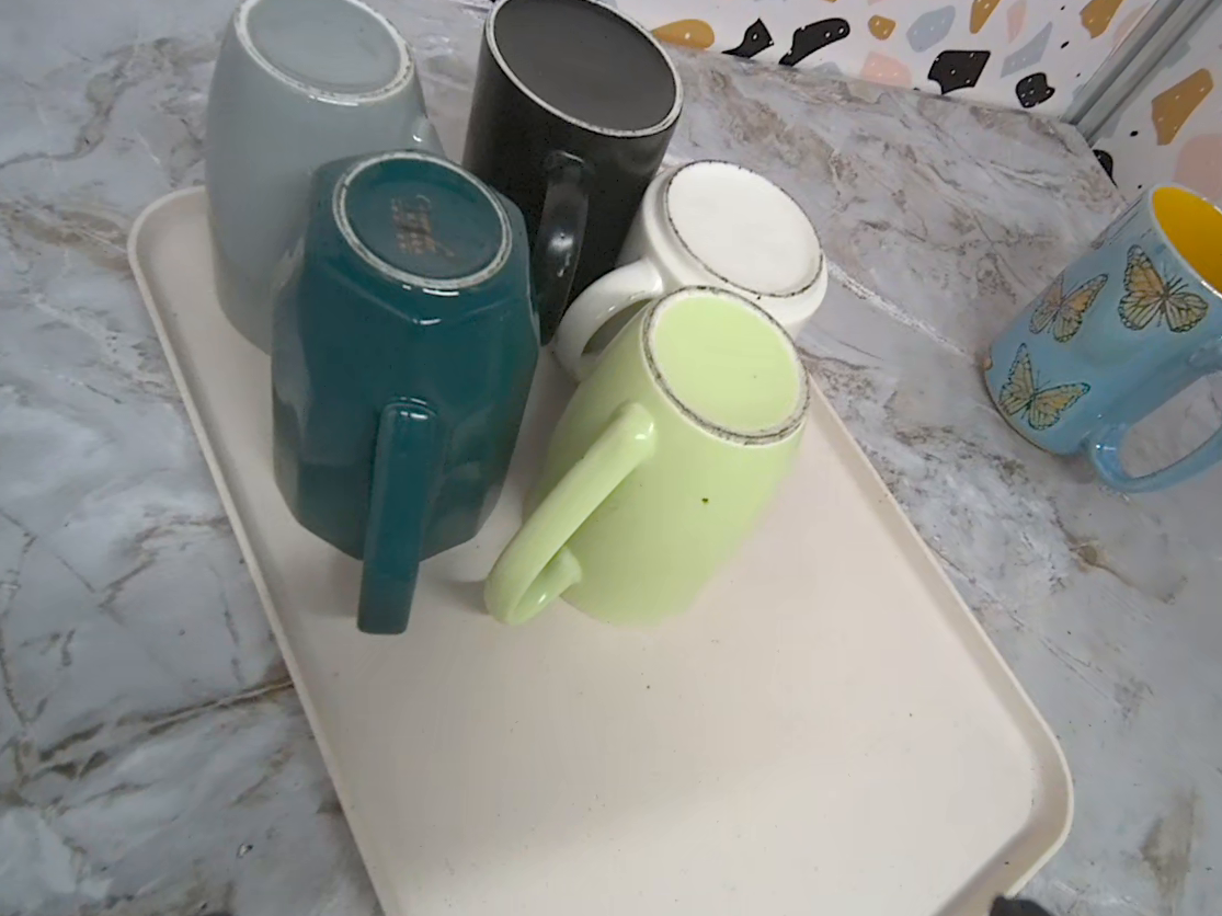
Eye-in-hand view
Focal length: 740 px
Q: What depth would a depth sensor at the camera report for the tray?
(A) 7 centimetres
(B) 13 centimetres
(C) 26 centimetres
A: C
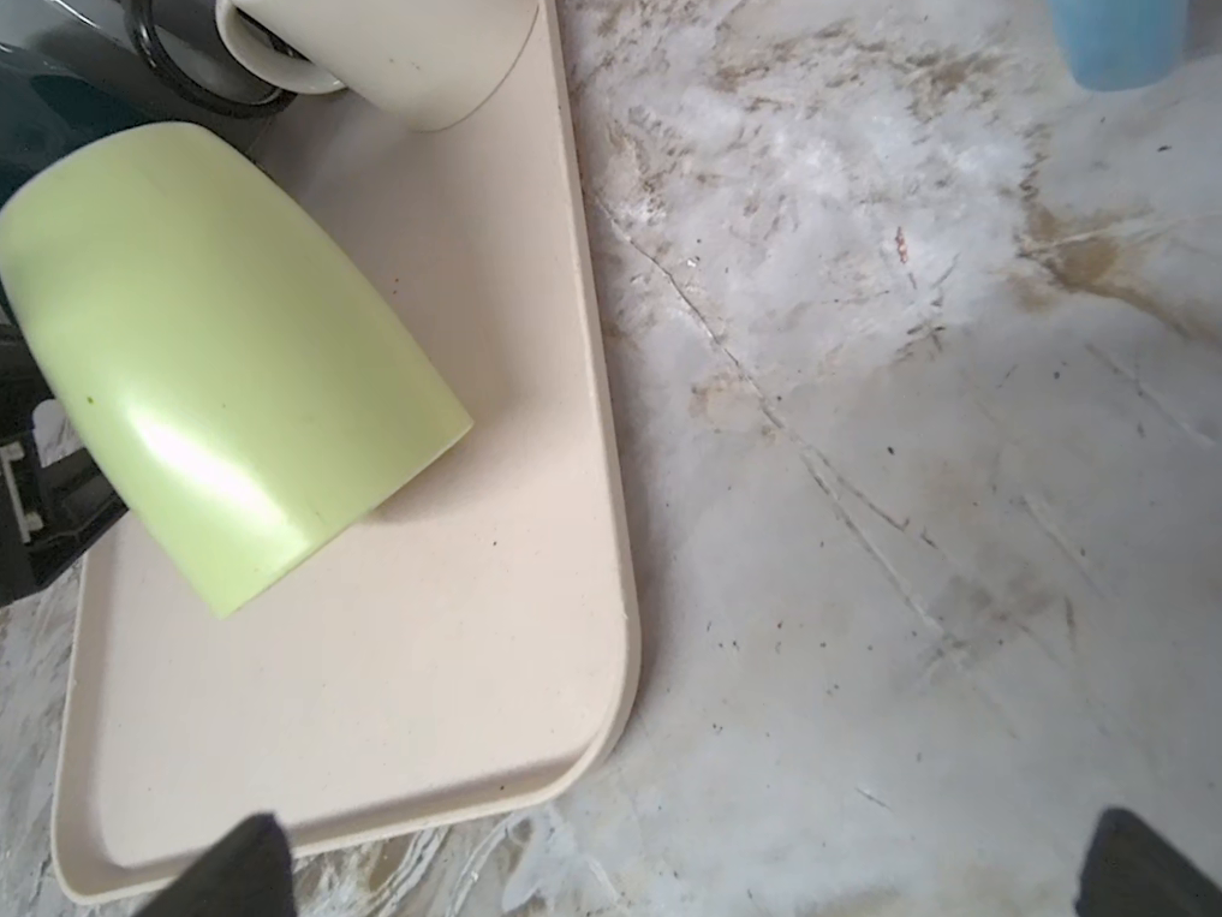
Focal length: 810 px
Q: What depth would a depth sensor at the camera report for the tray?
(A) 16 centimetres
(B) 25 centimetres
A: B
